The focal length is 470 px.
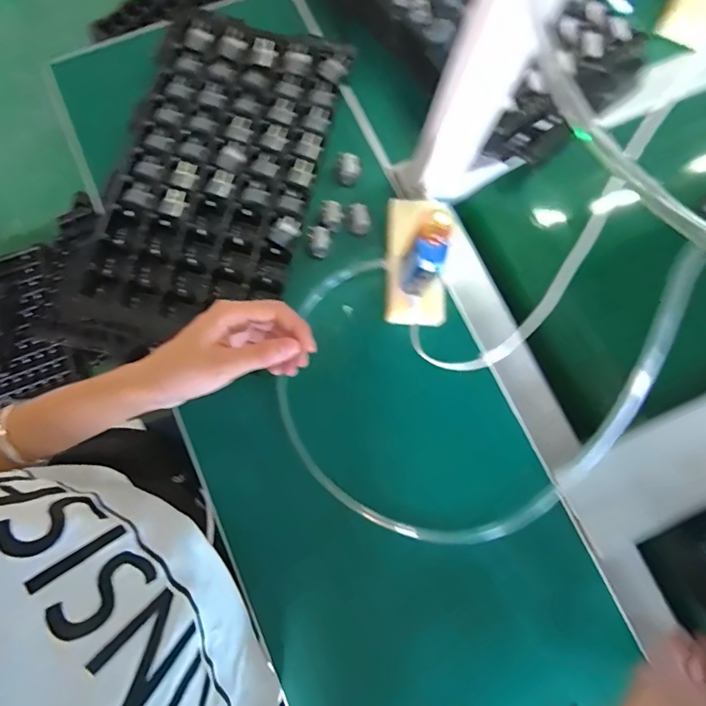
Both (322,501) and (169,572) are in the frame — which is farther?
(322,501)

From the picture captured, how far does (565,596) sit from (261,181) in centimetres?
46.3

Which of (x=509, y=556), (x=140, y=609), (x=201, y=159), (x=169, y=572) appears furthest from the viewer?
(x=201, y=159)

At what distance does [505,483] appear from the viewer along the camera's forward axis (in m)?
0.44

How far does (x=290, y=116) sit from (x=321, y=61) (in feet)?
0.24

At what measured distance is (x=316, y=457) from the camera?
451 mm

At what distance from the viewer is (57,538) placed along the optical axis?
25.9 cm

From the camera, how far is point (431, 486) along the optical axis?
0.45 metres

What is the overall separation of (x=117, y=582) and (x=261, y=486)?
182 mm

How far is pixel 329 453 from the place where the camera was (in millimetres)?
454

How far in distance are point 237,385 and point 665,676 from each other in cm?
41.1

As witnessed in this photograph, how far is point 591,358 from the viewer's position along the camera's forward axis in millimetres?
445

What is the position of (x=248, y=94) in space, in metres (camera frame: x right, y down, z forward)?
(-0.112, -0.274, 0.487)

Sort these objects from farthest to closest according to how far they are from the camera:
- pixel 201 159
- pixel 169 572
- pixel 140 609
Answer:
pixel 201 159
pixel 169 572
pixel 140 609

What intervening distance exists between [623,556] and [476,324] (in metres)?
0.25

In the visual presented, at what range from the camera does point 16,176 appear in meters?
1.54

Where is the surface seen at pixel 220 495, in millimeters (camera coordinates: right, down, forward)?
(-127, 136, 443)

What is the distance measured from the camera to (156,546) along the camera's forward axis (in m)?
0.32

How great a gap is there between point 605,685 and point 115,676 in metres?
0.36

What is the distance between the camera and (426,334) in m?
0.46

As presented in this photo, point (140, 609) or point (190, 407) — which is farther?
point (190, 407)

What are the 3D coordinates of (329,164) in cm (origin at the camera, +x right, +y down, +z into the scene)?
(-2.5, -19.6, 48.5)

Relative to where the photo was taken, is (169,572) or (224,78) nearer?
(169,572)
